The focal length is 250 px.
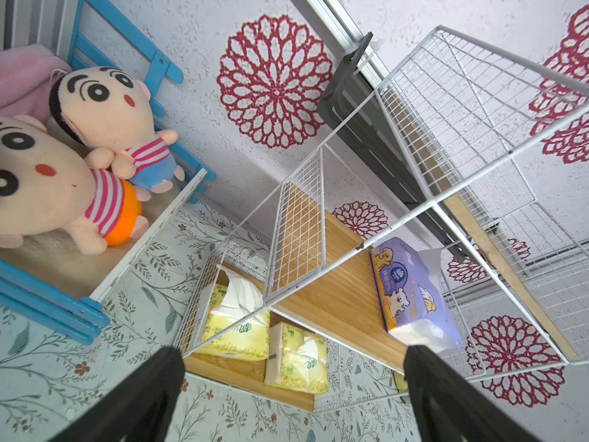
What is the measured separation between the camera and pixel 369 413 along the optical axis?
59.0 cm

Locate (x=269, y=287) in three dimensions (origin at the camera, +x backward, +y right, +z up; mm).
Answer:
(-251, -26, -62)

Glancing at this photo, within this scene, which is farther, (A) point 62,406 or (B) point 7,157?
(A) point 62,406

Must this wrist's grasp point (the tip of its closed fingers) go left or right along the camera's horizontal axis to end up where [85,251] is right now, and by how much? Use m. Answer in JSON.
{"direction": "left", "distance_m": 0.248}

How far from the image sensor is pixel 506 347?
27.29 inches

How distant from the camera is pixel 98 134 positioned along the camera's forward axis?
31.9cm

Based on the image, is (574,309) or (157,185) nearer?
(157,185)

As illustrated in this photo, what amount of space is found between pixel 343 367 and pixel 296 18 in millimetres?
669

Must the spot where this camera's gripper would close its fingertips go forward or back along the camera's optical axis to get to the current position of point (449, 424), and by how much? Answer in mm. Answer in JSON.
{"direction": "back", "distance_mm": 21}

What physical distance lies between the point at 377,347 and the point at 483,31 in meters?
0.45

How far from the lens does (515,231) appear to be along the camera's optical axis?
0.62m

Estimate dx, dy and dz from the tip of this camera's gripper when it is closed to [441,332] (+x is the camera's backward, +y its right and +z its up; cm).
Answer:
(-22.2, 18.9, -8.6)

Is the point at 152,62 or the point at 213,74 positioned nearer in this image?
the point at 152,62

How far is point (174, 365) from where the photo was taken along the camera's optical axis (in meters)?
0.09

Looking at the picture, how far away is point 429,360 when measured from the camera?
82 millimetres

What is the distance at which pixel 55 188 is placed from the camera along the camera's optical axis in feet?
0.84

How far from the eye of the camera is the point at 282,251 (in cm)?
27.4

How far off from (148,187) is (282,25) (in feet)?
1.02

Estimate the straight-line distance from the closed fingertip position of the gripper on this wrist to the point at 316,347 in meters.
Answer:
0.42

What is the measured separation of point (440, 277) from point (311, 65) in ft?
1.25

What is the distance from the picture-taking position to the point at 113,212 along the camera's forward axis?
32.0 cm

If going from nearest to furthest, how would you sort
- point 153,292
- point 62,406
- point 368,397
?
1. point 62,406
2. point 153,292
3. point 368,397

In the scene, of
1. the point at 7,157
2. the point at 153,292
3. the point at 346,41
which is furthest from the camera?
the point at 153,292

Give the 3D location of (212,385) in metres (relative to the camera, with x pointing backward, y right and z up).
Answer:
(-0.393, -0.128, -0.242)

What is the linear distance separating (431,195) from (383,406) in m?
0.69

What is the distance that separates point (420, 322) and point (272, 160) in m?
0.40

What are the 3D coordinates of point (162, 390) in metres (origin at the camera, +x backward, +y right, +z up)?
(-0.080, -0.041, -0.050)
